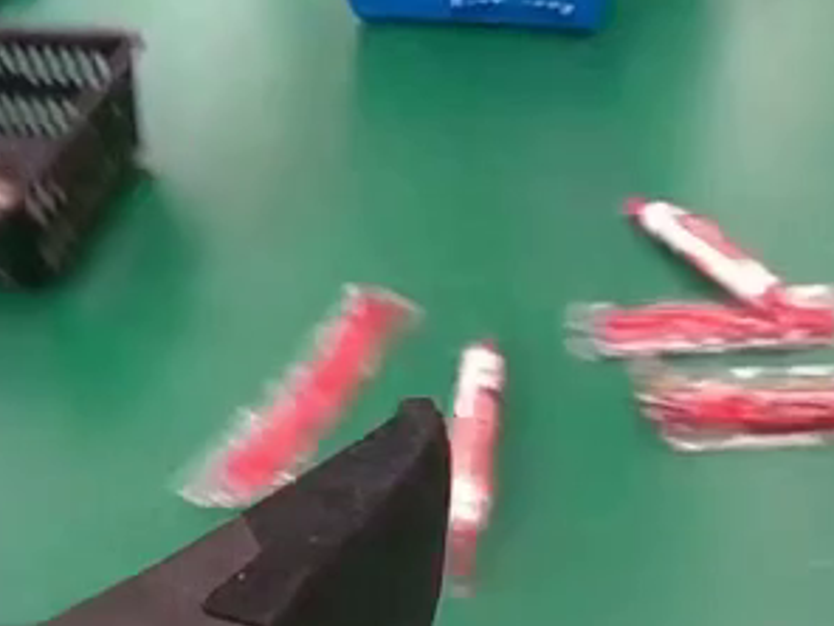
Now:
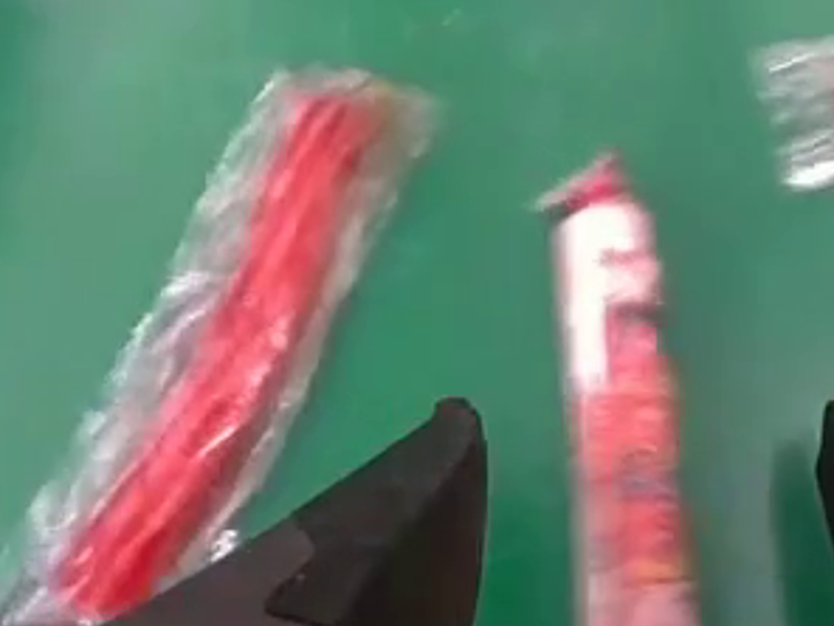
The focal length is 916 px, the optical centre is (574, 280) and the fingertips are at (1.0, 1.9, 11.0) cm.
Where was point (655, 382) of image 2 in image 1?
[491, 417]
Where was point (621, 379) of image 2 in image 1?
[477, 413]
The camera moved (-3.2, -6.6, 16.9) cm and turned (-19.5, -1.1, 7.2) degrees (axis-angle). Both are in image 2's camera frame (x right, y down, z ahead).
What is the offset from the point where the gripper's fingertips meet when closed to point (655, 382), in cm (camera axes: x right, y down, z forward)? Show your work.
In image 1: (491, 417)
Lens distortion: small
With the camera's turn undone = (491, 417) rotated by (19.5, 1.1, -7.2) degrees = (506, 111)
Shift in y = 111 - 382 = -271 px
Pixels from centre = 111 - 280 = -169 px
Depth = (focal length * move down - pixels from centre * move ahead) / shift = (916 * (-6.6) - (-169) * 16.9) / (-271) = (-6045.6 - (-2856.1)) / (-271) = -3189.5 / (-271) = 11.8 cm
Right of the camera = (x - centre x) * depth / focal length = (655 - 574) * 11.8 / 916 = 1.0 cm
Down from the camera = (y - centre y) * depth / focal length = (382 - 280) * 11.8 / 916 = 1.3 cm
From the fingertips = (right, down, depth) - fingertips = (1.0, 1.3, 11.8) - (1.0, 1.9, 11.0) = (0.0, -0.6, 0.8) cm
Is that point where the fingertips would close? maybe
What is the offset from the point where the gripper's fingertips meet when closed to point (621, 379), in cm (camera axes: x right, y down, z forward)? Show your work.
In image 1: (477, 413)
Lens distortion: small
With the camera's turn undone = (477, 413) rotated by (19.5, 1.1, -7.2) degrees = (492, 109)
Shift in y = 109 - 379 = -270 px
Pixels from centre = 109 - 280 = -171 px
Depth = (focal length * move down - pixels from centre * move ahead) / shift = (916 * (-6.6) - (-171) * 16.9) / (-270) = (-6045.6 - (-2889.9)) / (-270) = -3155.7 / (-270) = 11.7 cm
Right of the camera = (x - centre x) * depth / focal length = (621 - 574) * 11.7 / 916 = 0.6 cm
Down from the camera = (y - centre y) * depth / focal length = (379 - 280) * 11.7 / 916 = 1.3 cm
From the fingertips = (right, down, depth) - fingertips = (0.6, 1.3, 11.7) - (1.0, 1.9, 11.0) = (-0.4, -0.6, 0.7) cm
Is that point where the fingertips would close? maybe
